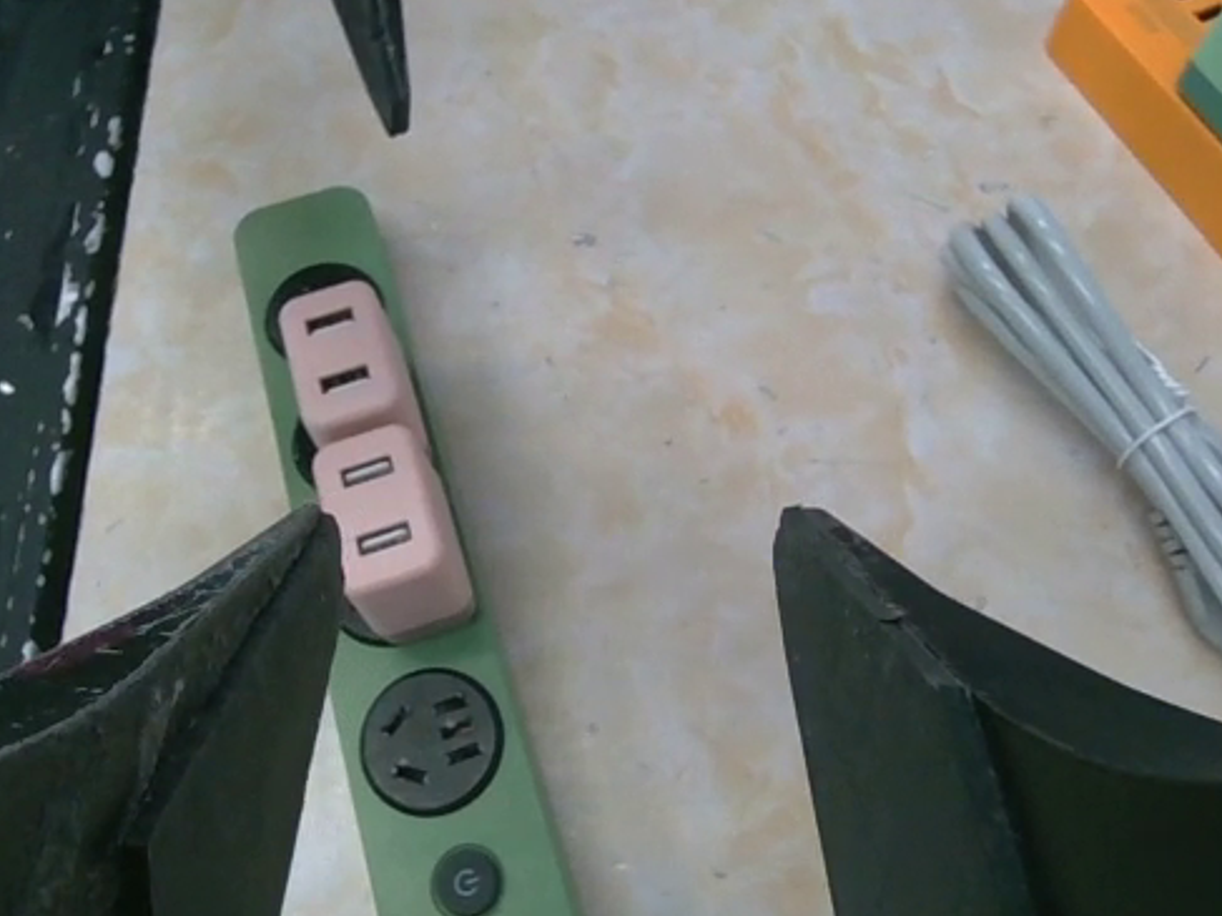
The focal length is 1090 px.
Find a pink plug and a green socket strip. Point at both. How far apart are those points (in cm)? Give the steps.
Pink plug: pixel (375, 478), depth ≈ 25.9 cm
Green socket strip: pixel (470, 874), depth ≈ 25.9 cm
Offset in the image plane ≈ 9.8 cm
Depth offset = 25.9 − 25.9 = 0.0 cm
Distance = √(offset in the image plane² + depth offset²) = √(9.8² + 0.0²) = 9.8 cm
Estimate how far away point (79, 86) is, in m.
0.422
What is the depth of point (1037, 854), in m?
0.068
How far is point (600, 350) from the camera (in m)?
0.359
